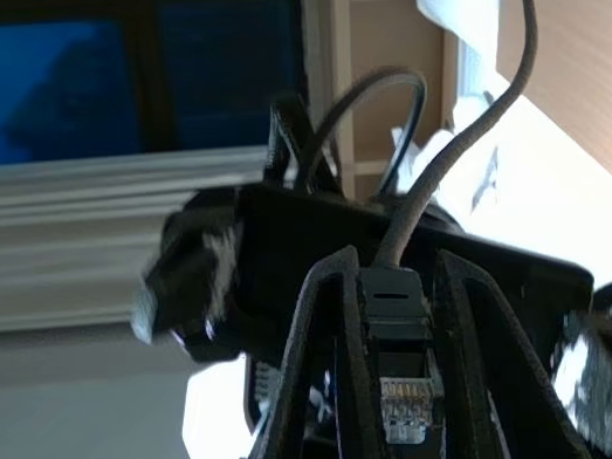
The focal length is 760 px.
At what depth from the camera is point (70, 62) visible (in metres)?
2.498

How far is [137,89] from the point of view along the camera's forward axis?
255.8cm

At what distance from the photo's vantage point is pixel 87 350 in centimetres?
263.3

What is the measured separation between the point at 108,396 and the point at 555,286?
2490 mm

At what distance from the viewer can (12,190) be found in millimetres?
2464

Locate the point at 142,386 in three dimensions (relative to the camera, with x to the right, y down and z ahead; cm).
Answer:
(-55.7, 53.8, 256.1)

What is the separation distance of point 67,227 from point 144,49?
0.626m

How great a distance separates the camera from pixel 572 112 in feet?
2.941

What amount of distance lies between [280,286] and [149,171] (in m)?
2.357

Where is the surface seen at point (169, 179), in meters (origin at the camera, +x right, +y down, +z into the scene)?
(-0.445, -0.158, 2.514)

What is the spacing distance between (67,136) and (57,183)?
0.194 metres

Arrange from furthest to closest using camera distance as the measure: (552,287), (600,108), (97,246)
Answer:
(97,246)
(600,108)
(552,287)

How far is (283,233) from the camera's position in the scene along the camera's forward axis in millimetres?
228

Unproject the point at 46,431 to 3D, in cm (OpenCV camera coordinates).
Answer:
(-83.1, 64.7, 239.7)

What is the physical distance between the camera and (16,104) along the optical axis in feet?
8.323

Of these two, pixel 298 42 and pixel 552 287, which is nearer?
pixel 552 287

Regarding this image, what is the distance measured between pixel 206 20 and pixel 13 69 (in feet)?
2.078

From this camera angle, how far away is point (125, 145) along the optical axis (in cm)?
262.9

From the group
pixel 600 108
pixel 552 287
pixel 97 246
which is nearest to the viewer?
pixel 552 287

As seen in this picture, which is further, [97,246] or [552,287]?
[97,246]

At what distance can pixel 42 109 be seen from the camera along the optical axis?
100.45 inches

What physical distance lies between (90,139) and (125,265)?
437 mm
